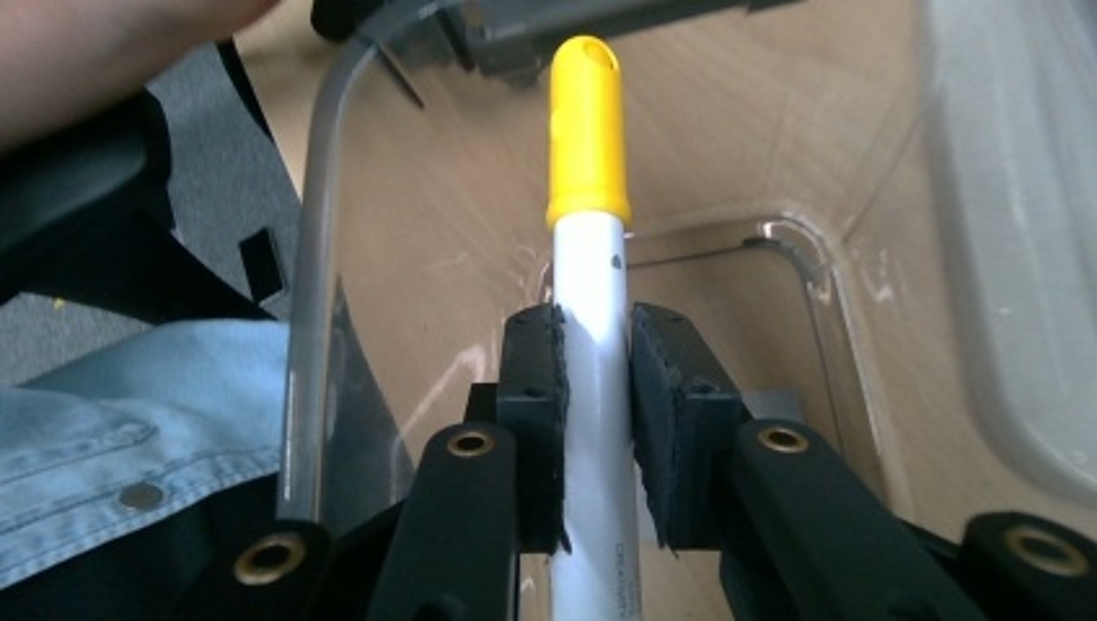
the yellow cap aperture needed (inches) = 0.6
